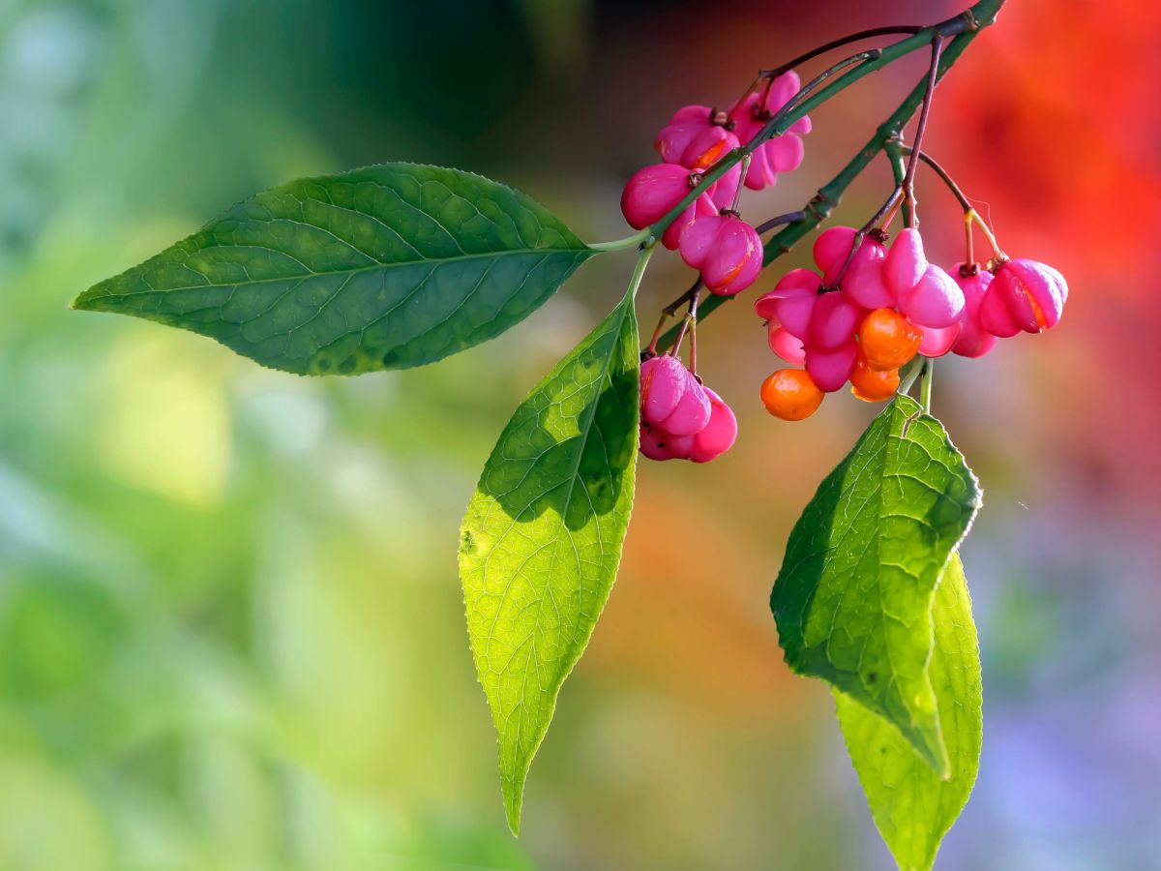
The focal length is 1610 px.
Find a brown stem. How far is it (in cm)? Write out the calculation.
Pixel: (922, 127)
Opposite edges: (912, 222), (938, 34)
Apparent size = sqrt((938 - 912)^2 + (222 - 34)^2) = 190 px
Actual size ≈ 2.0 cm
Distance = focal length * actual size / apparent size = 1610 * 2.0 / 190 = 16.9 cm
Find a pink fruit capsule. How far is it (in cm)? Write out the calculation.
Pixel: (777, 145)
Opposite edges: (766, 186), (773, 79)
Apparent size = sqrt((773 - 766)^2 + (186 - 79)^2) = 107 px
Actual size ≈ 1.4 cm
Distance = focal length * actual size / apparent size = 1610 * 1.4 / 107 = 21.1 cm
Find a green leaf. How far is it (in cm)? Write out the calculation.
Pixel: (548, 534)
Opposite edges: (511, 826), (632, 292)
Apparent size = sqrt((632 - 511)^2 + (826 - 292)^2) = 548 px
Actual size ≈ 5.6 cm
Distance = focal length * actual size / apparent size = 1610 * 5.6 / 548 = 16.5 cm
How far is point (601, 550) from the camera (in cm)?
16.4
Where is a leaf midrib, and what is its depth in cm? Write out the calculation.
Pixel: (312, 273)
Opposite edges: (74, 306), (590, 250)
Apparent size = sqrt((590 - 74)^2 + (306 - 250)^2) = 519 px
Actual size ≈ 5.0 cm
Distance = focal length * actual size / apparent size = 1610 * 5.0 / 519 = 15.5 cm
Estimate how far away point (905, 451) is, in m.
0.164
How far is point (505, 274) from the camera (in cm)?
16.9
